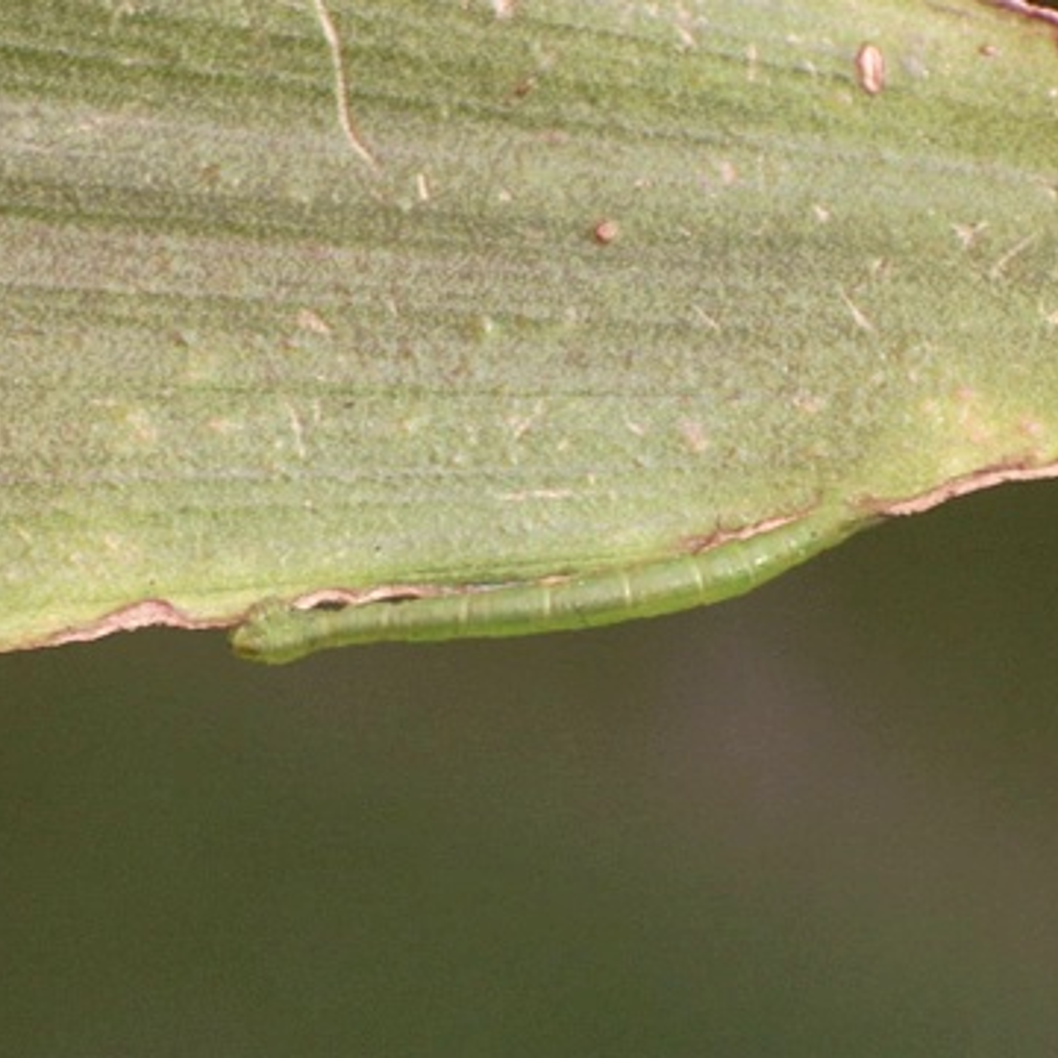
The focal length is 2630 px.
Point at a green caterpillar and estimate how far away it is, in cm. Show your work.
Location: (548, 595)
Edge pixels: (236, 648), (865, 524)
Apparent size = sqrt((865 - 236)**2 + (648 - 524)**2) = 641 px
Physical size ~ 1.5 cm
Distance = focal length * physical size / apparent size = 2630 * 1.5 / 641 = 6.2 cm
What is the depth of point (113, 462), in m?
0.06
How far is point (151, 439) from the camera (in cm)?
5.9
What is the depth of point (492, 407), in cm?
6.1
